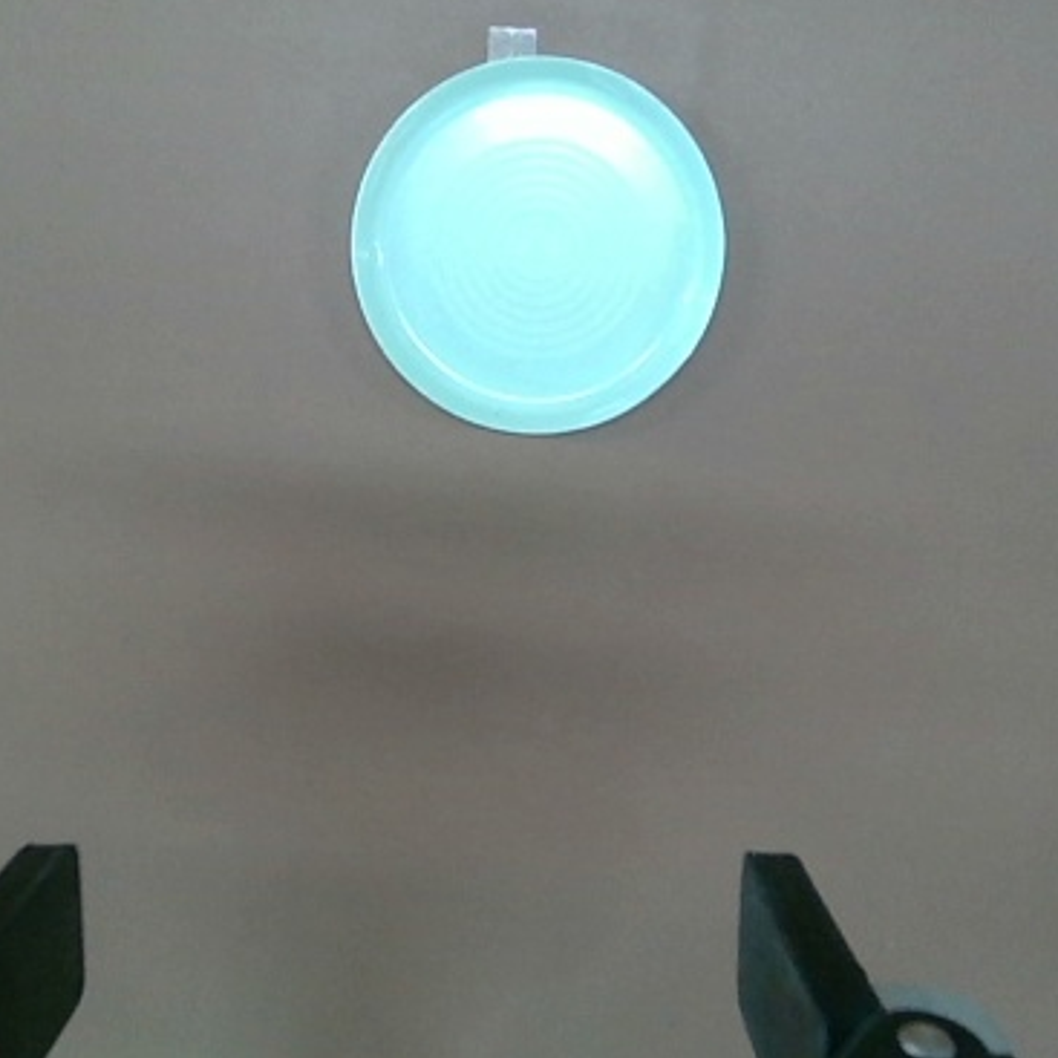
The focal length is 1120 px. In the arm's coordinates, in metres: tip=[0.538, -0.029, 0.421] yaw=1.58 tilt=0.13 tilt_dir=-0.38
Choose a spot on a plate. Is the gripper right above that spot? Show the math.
Plate: pixel (537, 211)
Going straight down, the gripper lands at: (504, 408)
Error right in the picture ~ 0.018 m
Error up in the picture ~ 0.098 m
Picture right, in the arm's axes = (cos(yaw), sin(yaw)) = (cos(1.58), sin(1.58)) = (-0.009, 1.000)
Picture up, in the arm's axes = (-sin(yaw), cos(yaw)) = (-1.000, -0.009)
Move = error right * picture right + error up * picture up = 0.018 * (-0.009, 1.000) + 0.098 * (-1.000, -0.009) = (-0.098, 0.017) m
New position = tip + move = (0.538, -0.029) + (-0.098, 0.017) = (0.440, -0.012) m
Distance to move = sqrt((-0.098)**2 + 0.017**2) = 0.099 m
Lined up (within 0.02 m)? 0.099 >= 0.02, so no
